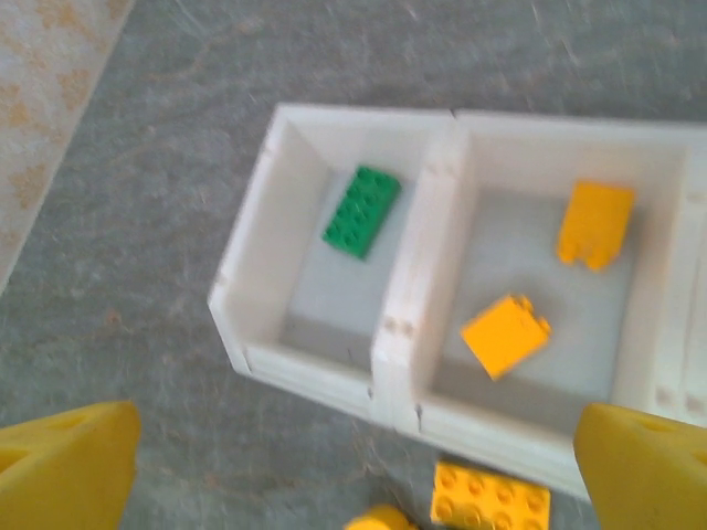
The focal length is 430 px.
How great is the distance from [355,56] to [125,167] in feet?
0.862

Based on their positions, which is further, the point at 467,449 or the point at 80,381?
the point at 80,381

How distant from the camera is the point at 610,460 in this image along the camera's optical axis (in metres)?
0.082

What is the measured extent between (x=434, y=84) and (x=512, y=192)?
116 mm

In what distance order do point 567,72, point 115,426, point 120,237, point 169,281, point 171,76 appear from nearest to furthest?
1. point 115,426
2. point 567,72
3. point 169,281
4. point 120,237
5. point 171,76

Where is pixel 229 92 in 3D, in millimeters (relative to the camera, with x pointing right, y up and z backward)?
(-127, 167, -424)

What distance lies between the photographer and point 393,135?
0.265m

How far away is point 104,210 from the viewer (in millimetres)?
441

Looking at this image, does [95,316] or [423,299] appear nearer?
[423,299]

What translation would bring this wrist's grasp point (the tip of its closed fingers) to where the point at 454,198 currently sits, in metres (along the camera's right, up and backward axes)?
(0.051, 0.069, -0.136)

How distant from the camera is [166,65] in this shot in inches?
18.53

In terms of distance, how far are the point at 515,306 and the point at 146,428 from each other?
0.305 metres

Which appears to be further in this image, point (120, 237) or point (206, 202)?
point (120, 237)

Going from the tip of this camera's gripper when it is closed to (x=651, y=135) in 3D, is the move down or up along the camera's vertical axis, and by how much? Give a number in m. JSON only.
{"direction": "up", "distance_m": 0.095}

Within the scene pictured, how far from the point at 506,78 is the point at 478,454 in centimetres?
26.4

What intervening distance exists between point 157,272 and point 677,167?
0.389 meters

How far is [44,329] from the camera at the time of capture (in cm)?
42.4

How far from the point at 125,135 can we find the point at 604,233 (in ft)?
1.521

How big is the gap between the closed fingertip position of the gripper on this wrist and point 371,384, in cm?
16.4

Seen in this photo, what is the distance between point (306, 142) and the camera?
308 millimetres

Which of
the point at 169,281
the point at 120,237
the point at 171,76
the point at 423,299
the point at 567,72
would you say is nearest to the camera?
the point at 423,299

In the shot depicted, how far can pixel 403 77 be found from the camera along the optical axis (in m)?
0.357

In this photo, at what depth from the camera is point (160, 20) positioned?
1.633ft

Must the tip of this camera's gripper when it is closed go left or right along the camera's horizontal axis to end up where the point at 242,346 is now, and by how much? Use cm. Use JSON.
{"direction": "left", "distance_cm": 7.7}

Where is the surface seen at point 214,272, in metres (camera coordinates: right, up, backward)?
(-0.123, -0.009, -0.370)

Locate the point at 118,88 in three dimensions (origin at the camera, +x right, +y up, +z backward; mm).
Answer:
(-274, 197, -490)

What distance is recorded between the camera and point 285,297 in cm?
32.5
